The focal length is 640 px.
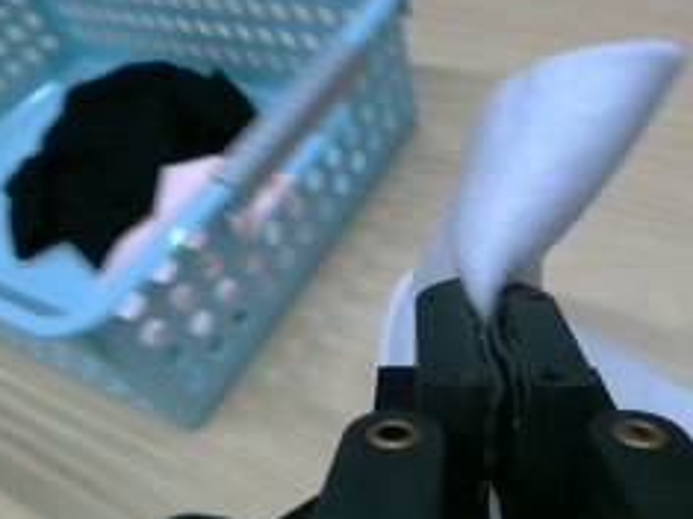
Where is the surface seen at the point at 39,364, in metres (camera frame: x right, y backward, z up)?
(-0.132, -0.294, -0.046)

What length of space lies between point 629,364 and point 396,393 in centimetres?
16.0

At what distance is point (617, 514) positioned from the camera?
2.32 inches

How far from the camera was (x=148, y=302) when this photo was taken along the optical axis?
0.680 ft

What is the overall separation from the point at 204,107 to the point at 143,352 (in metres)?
0.166

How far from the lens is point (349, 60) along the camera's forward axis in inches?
9.50

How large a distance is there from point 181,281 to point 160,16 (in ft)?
0.764

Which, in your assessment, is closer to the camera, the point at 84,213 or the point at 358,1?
the point at 358,1

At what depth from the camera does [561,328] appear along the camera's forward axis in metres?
0.089

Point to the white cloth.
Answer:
(552, 145)

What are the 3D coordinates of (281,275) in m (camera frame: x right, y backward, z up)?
(-0.025, -0.266, -0.007)

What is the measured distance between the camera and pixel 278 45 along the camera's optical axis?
354 mm

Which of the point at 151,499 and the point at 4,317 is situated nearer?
the point at 4,317

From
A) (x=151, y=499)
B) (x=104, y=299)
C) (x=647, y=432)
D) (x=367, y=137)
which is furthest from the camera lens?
(x=367, y=137)

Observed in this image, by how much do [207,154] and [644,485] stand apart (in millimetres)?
310

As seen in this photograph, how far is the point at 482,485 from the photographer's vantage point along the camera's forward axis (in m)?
0.079

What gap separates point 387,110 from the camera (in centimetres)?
30.1

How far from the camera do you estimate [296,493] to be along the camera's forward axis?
222mm
